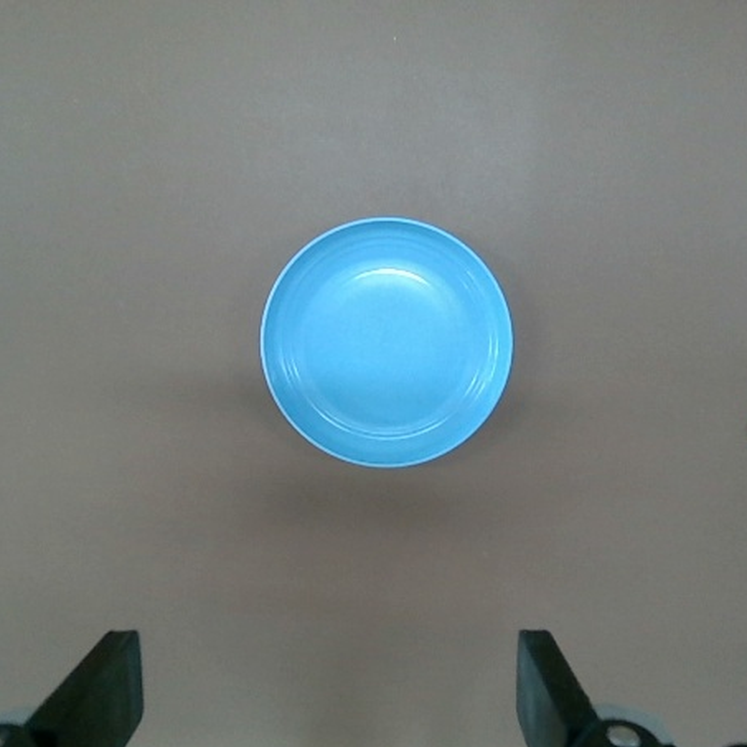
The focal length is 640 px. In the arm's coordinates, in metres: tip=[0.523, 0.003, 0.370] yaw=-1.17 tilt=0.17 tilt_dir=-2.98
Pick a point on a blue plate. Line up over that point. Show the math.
Blue plate: at (386, 333)
Where the gripper would land: (377, 363)
Error right in the picture ~ 0.008 m
Error up in the picture ~ 0.024 m
Picture right, in the arm's axes = (cos(yaw), sin(yaw)) = (cos(-1.17), sin(-1.17)) = (0.390, -0.921)
Picture up, in the arm's axes = (-sin(yaw), cos(yaw)) = (0.921, 0.390)
Move = error right * picture right + error up * picture up = 0.008 * (0.390, -0.921) + 0.024 * (0.921, 0.390) = (0.025, 0.002) m
New position = tip + move = (0.523, 0.003) + (0.025, 0.002) = (0.548, 0.005) m
Length of the move = sqrt(0.025**2 + 0.002**2) = 0.025 m
Lined up before moving (within 0.02 m)? 0.025 >= 0.02, so no
